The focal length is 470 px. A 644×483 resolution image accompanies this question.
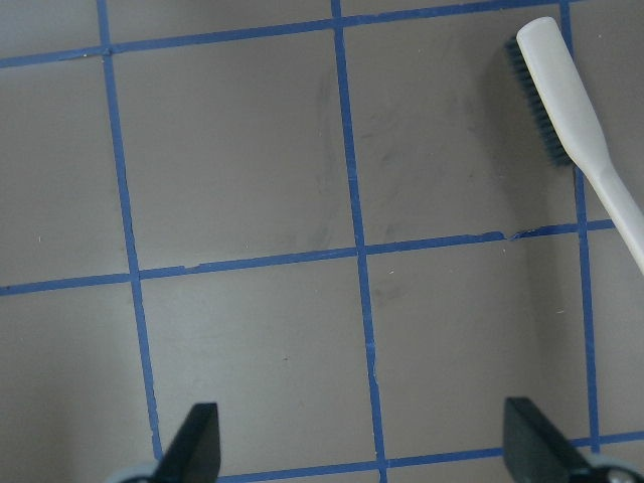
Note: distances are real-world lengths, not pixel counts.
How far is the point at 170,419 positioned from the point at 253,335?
5.20 inches

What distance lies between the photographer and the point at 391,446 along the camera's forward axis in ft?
1.692

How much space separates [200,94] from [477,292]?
0.362m

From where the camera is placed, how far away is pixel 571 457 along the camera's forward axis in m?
0.111

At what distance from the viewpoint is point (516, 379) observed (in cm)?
51.0

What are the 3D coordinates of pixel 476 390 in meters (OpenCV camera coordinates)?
(0.163, 0.168, 0.511)

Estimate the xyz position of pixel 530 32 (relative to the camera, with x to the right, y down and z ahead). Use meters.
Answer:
(0.196, -0.199, 0.449)

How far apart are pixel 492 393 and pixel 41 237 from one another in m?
0.518

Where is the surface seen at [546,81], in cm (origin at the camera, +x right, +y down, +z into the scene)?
(21.0, -15.1, 44.5)

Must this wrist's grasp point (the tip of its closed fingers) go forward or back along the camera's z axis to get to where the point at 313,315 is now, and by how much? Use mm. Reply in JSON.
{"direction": "forward", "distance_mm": 346}

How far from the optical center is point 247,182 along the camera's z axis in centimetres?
49.4

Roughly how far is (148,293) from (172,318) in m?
0.038

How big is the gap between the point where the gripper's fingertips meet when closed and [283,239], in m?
0.349

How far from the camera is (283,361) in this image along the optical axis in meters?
0.509

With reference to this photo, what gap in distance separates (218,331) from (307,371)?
0.106m

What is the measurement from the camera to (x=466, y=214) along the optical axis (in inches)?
19.56

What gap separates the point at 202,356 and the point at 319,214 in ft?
0.659

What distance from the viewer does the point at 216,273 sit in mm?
501

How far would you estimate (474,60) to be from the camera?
19.05 inches

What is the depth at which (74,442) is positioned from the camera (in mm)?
516

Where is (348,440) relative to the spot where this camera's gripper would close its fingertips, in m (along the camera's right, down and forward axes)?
(0.012, 0.164, 0.356)

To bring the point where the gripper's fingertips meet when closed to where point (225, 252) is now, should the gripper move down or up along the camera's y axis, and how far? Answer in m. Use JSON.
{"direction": "up", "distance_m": 0.045}
